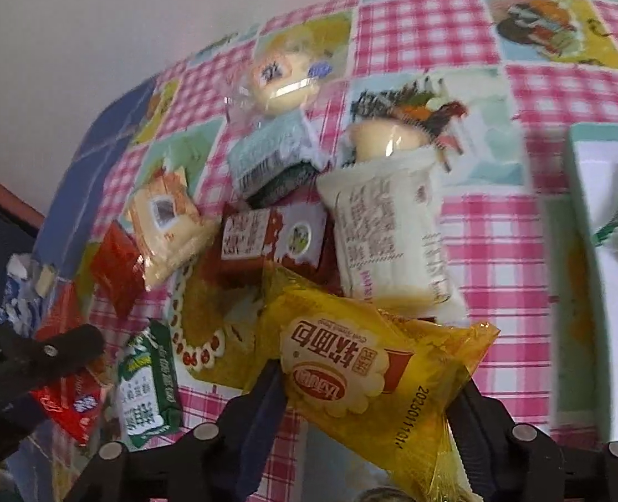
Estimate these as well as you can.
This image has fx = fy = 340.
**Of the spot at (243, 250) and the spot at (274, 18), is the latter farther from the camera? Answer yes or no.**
yes

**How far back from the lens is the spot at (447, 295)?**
14.6 cm

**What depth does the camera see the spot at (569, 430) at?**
10.5 cm

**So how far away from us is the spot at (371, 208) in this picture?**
16.3 cm

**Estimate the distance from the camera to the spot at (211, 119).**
32.8 cm

